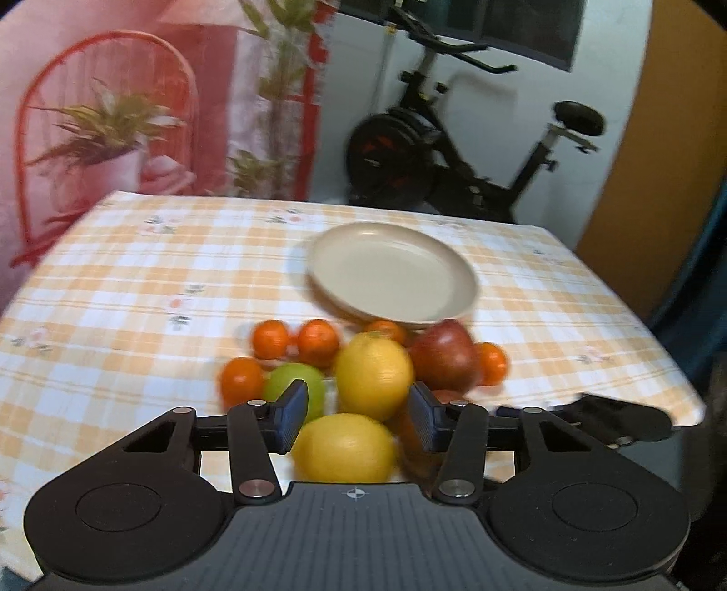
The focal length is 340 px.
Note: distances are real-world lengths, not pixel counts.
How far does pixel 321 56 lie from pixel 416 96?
1.648 ft

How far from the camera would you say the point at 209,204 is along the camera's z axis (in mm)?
480

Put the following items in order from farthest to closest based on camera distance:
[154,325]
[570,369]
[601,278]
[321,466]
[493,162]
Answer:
1. [493,162]
2. [601,278]
3. [570,369]
4. [154,325]
5. [321,466]

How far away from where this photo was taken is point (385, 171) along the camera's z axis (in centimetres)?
141.4

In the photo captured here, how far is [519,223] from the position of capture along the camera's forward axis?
141.3 centimetres

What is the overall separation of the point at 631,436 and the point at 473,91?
1.589m

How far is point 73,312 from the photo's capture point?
26.3 cm

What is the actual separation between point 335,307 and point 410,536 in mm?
297

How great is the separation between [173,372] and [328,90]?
1.500 m

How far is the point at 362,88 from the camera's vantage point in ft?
4.718

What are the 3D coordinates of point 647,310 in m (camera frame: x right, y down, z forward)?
(0.828, 0.008, 0.698)

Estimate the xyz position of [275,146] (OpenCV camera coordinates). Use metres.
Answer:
(-0.232, -0.468, 0.886)

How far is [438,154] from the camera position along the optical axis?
1270 mm

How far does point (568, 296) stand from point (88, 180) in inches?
32.90

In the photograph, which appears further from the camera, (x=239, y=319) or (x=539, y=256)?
(x=539, y=256)

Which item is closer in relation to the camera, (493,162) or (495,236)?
(495,236)

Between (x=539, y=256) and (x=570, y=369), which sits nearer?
(x=570, y=369)

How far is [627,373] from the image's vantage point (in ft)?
1.068

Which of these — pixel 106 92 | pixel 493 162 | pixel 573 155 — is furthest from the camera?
pixel 493 162

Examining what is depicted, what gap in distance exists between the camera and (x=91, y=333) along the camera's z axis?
0.251m

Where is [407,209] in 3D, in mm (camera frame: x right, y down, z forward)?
(229, -436, 1452)

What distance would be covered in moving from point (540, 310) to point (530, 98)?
125.6cm

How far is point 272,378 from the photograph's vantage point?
0.702 ft
